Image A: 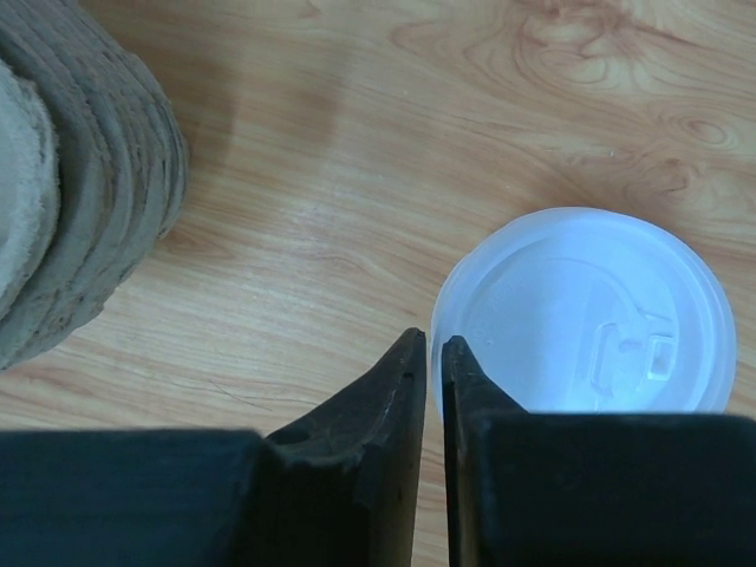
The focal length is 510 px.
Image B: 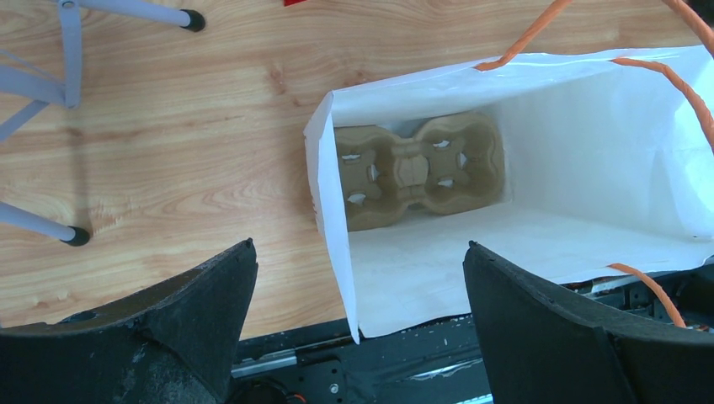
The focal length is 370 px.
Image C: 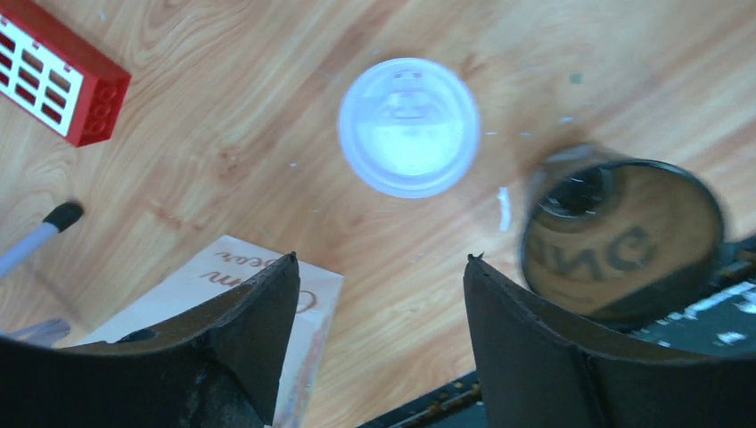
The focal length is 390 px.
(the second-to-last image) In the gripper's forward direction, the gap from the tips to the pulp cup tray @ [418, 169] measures 8in.
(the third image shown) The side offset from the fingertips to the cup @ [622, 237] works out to 6in to the right.
